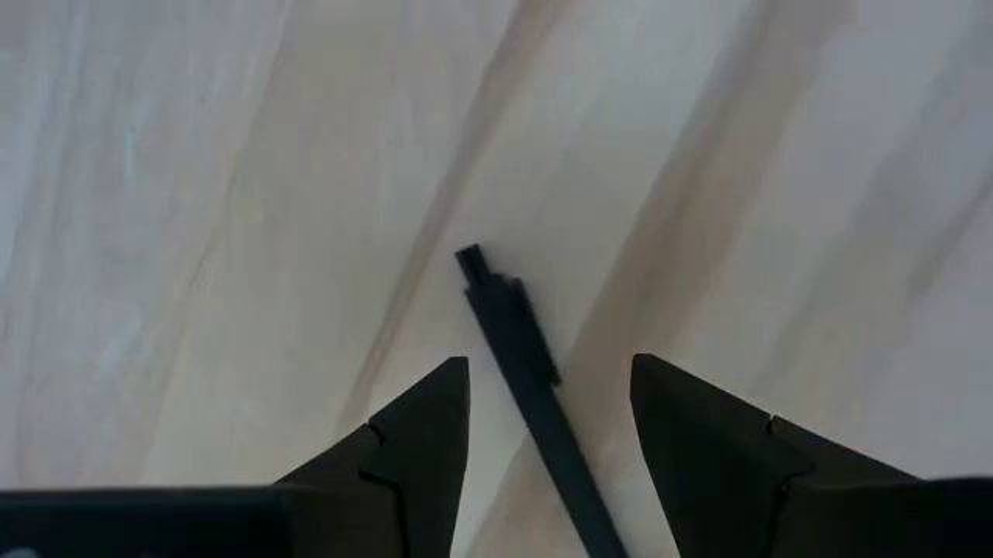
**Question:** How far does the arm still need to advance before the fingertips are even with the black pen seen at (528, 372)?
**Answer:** 1.7 centimeters

